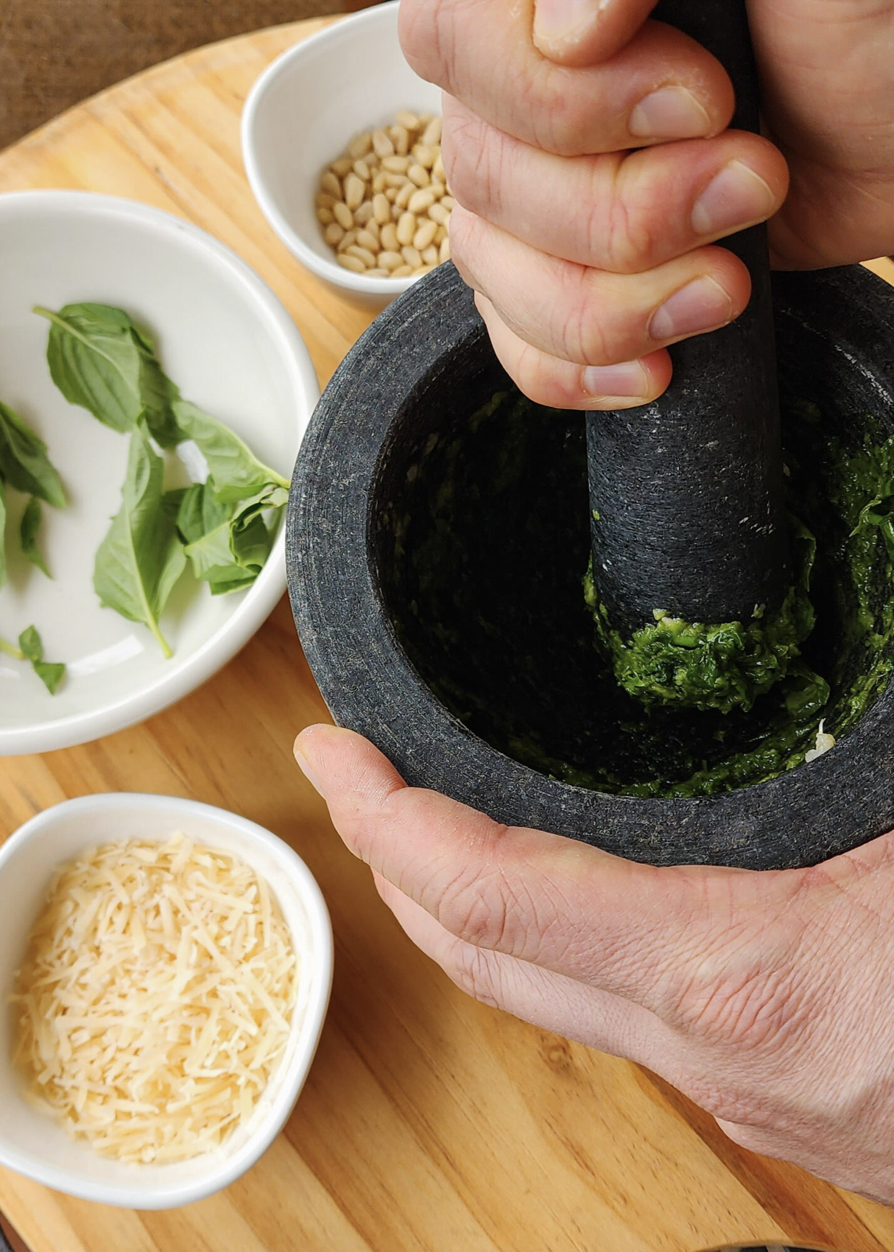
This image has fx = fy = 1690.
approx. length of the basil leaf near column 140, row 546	5.0 centimeters.
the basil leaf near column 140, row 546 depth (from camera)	38.8 centimeters.
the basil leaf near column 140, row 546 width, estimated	1.9 centimeters.
